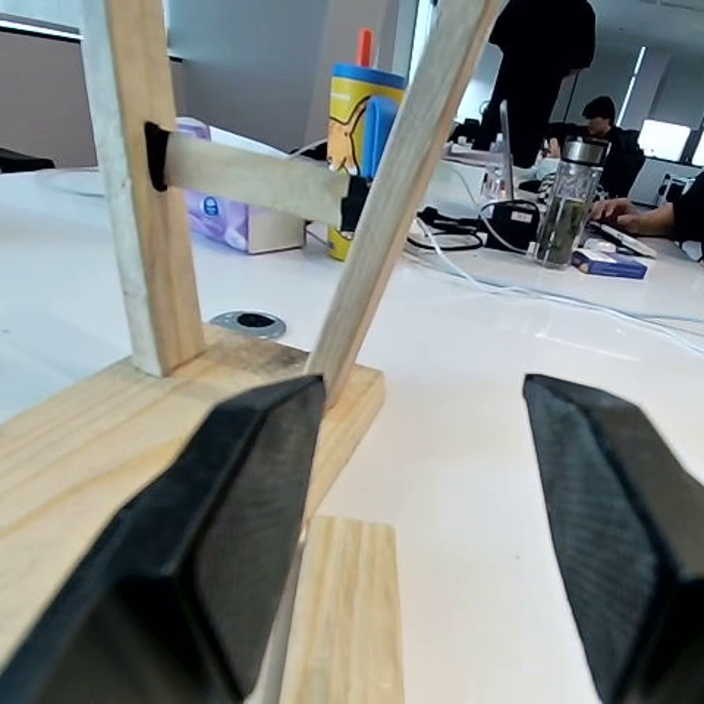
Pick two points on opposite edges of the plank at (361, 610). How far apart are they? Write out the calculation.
True span ≈ 3.4 cm
Edge pixels: (294, 610), (399, 610)
Span in the image = 399 − 294 = 105 px
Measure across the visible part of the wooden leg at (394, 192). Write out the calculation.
True span ≈ 2.0 cm
Edge pixels: (375, 185), (418, 202)
Span in the image = √((418 − 375)² + (202 − 185)²) = 46 px
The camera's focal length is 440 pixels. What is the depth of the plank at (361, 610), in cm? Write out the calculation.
Distance from the camera = focal length × true span / span in the image = 440 × 3.4 / 105 = 14.2 cm
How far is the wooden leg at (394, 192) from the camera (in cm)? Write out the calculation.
Distance from the camera = focal length × true span / span in the image = 440 × 2.0 / 46 = 19.1 cm
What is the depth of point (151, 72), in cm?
20.6
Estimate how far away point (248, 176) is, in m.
0.209
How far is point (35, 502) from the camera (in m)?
0.157
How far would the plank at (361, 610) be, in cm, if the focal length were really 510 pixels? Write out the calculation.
Distance from the camera = focal length × true span / span in the image = 510 × 3.4 / 105 = 16.5 cm
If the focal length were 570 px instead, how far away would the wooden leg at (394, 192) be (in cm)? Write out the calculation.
Distance from the camera = focal length × true span / span in the image = 570 × 2.0 / 46 = 24.8 cm
